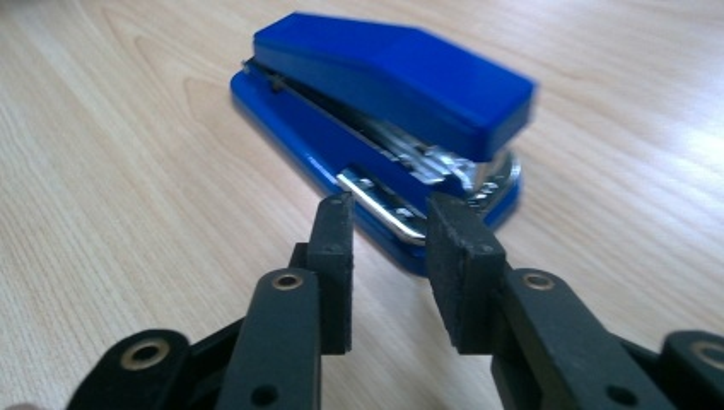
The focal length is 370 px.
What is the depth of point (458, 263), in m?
0.073
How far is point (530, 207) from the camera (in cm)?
13.7
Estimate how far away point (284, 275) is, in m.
0.069
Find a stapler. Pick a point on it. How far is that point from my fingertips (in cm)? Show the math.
Where the fingertips would meet: pixel (390, 226), depth: about 11.2 cm
Stapler: pixel (393, 113), depth: about 9.2 cm
Forward = object depth - fingertip depth = 9.2 - 11.2 = -2.0 cm
Right of the fingertips: about -0.1 cm
Down from the fingertips: about -2.9 cm
Total distance = sqrt(forward^2 + right^2 + down^2) = sqrt((-2.0)^2 + (-0.1)^2 + (-2.9)^2) = 3.5 cm
